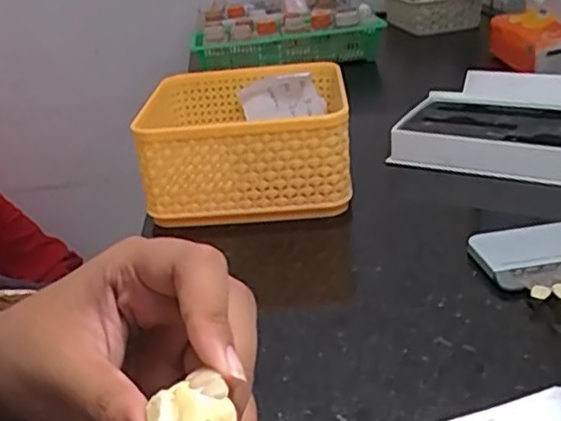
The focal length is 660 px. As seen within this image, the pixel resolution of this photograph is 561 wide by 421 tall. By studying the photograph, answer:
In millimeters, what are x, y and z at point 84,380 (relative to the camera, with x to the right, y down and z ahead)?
(-61, 53, 205)

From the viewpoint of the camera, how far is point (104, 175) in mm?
1559

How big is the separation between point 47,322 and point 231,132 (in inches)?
7.05

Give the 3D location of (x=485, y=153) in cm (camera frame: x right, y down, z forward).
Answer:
(13.2, -3.6, 42.8)

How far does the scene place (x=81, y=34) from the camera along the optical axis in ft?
4.825

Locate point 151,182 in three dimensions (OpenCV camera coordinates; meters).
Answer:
(-0.078, -0.017, 0.396)

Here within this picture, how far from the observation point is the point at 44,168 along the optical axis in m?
1.605

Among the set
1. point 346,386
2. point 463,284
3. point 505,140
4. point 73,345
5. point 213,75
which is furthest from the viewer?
point 213,75

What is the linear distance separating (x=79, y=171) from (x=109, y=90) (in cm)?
22.3

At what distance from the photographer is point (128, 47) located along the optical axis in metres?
1.399

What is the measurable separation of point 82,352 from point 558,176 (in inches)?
12.25

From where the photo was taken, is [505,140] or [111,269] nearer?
[111,269]

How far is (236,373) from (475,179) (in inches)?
11.74

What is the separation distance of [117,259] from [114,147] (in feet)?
4.405

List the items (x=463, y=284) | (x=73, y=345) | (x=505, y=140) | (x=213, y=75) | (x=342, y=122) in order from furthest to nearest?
(x=213, y=75)
(x=505, y=140)
(x=342, y=122)
(x=463, y=284)
(x=73, y=345)

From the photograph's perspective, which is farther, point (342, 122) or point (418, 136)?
point (418, 136)

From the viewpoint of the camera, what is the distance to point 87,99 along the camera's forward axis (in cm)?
151.5

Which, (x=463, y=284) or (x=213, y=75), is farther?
(x=213, y=75)

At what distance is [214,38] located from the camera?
1020 millimetres

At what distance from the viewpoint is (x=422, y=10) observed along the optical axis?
1122mm

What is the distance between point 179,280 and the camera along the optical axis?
202mm

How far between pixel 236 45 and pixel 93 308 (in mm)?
841

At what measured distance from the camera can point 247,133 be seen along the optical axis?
0.378 m
